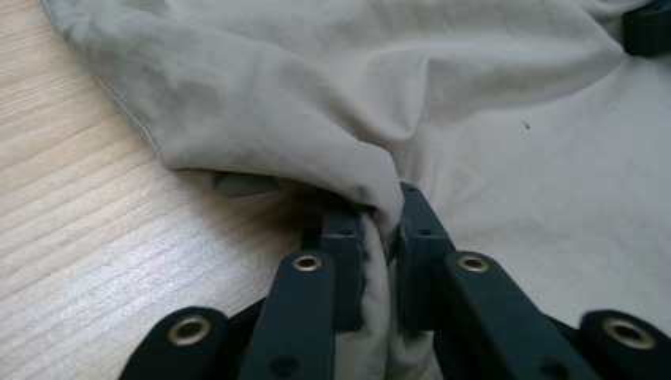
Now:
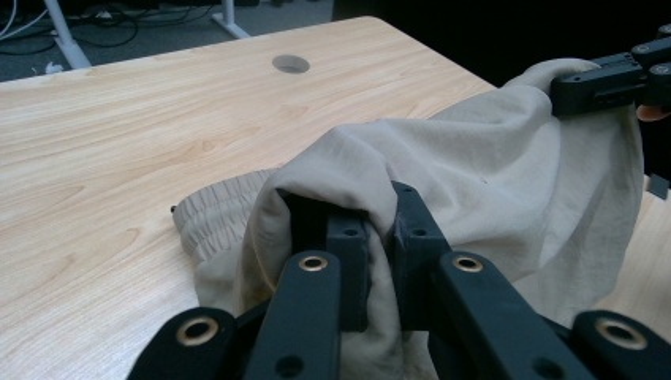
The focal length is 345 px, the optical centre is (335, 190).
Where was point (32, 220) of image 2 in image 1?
out of view
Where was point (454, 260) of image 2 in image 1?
on the gripper
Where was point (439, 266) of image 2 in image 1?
on the gripper
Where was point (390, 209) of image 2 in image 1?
moved
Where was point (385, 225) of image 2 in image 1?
moved
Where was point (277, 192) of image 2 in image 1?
moved
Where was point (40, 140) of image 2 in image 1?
out of view
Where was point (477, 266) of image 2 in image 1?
on the gripper
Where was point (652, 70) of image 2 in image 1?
moved
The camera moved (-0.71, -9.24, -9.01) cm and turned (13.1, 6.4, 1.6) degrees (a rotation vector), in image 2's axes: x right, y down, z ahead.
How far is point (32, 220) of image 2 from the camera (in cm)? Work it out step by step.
In image 1: out of view, so can't triangulate
Depth by eye ~ 24.6 cm
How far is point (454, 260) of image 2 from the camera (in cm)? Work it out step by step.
In image 1: it moves with the camera, so can't triangulate
Depth by eye ~ 7.3 cm
